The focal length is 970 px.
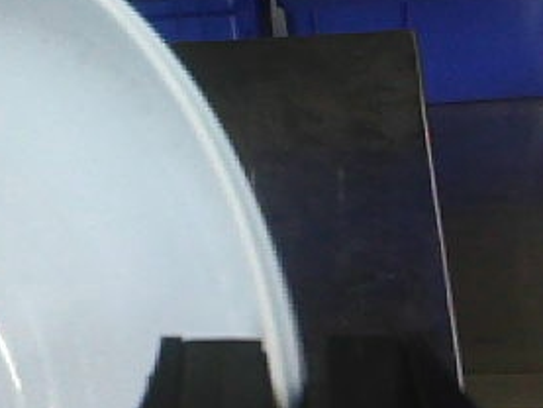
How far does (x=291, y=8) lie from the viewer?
1027mm

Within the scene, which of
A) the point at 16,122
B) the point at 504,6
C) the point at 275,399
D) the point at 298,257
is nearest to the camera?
the point at 275,399

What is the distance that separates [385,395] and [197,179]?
0.177 ft

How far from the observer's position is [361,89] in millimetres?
513

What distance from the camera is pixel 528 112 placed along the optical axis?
112.2 centimetres

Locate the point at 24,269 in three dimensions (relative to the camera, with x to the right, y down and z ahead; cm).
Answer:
(-4.2, 1.1, 16.9)

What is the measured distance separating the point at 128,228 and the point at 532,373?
758mm

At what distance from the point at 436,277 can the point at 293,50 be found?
0.595 ft

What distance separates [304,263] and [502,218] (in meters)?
0.617

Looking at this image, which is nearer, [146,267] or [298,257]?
[146,267]

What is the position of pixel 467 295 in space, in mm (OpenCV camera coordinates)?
(187, 87, 939)

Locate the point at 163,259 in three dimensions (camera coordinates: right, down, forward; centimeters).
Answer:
(-1.7, 0.9, 15.5)

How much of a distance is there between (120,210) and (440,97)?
39.48 inches

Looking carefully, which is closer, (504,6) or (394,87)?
(394,87)

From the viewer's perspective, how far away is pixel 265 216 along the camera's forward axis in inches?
17.97

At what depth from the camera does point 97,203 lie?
0.162 metres

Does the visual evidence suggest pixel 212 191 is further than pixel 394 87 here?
No

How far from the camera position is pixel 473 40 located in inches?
41.93

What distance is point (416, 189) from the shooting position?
456 mm

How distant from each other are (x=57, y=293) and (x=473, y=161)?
0.946 m

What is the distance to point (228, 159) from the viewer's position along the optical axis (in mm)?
131

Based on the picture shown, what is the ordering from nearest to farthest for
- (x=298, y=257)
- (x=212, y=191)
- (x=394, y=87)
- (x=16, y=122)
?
1. (x=212, y=191)
2. (x=16, y=122)
3. (x=298, y=257)
4. (x=394, y=87)

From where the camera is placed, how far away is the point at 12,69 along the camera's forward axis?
16.7cm
